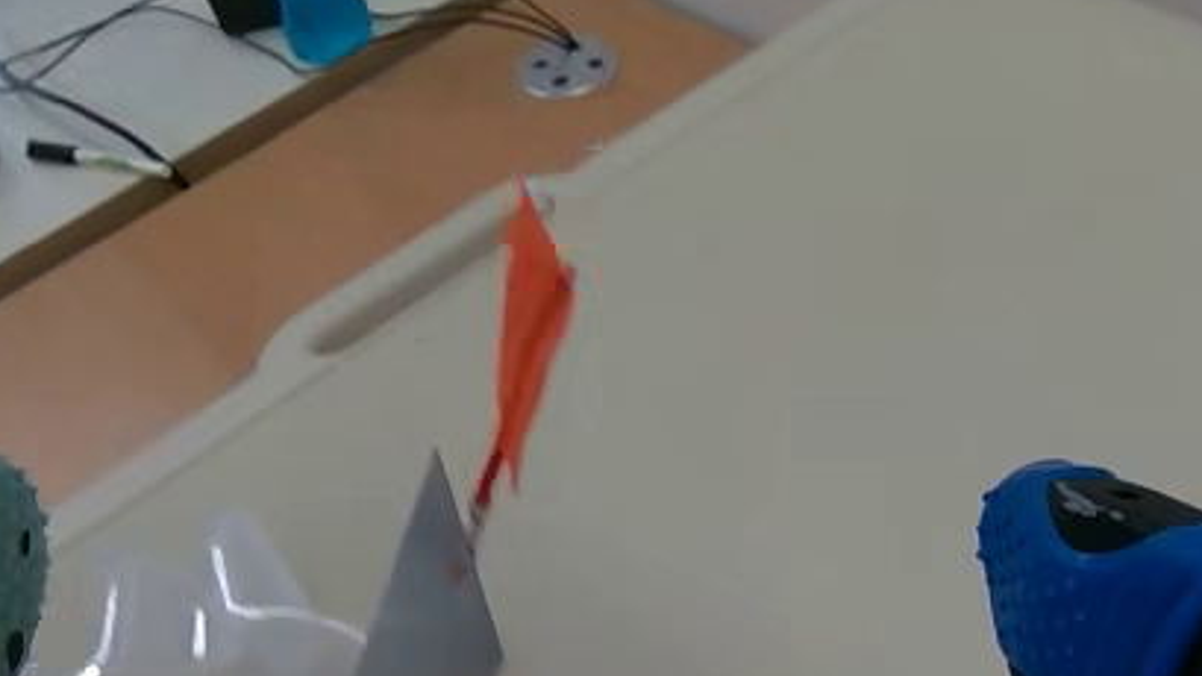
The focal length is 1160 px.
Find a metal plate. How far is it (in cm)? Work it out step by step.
Pixel: (553, 69)
Edge pixels: (517, 75), (616, 60)
Size in pixels = sqrt((616 - 517)**2 + (75 - 60)**2) = 100 px
True size ~ 7.3 cm
Distance from the camera = focal length * true size / size in pixels = 1160 * 7.3 / 100 = 84.7 cm
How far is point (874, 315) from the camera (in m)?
0.353
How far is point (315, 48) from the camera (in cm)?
87.7
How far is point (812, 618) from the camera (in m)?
0.295
